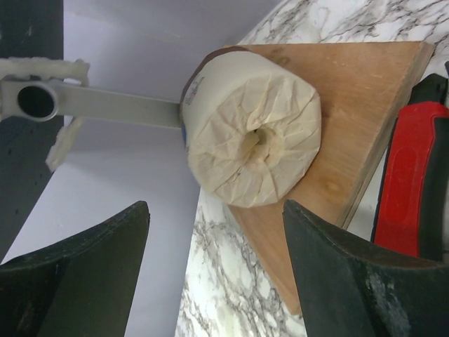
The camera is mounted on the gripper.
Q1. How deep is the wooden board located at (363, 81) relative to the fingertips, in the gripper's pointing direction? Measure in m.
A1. About 0.098 metres along the axis.

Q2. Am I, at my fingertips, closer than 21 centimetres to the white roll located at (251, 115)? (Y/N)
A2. Y.

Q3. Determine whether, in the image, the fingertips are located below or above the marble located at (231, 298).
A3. In the image, the fingertips are above the marble located at (231, 298).

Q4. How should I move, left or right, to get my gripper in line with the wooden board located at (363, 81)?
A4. For the wooden board located at (363, 81), it's right.

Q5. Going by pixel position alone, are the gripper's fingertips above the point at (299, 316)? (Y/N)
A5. Y.

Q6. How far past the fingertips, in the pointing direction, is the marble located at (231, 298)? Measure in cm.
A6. The marble located at (231, 298): 2.3 centimetres.

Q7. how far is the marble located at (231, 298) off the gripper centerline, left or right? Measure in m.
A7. About 0.014 metres right.

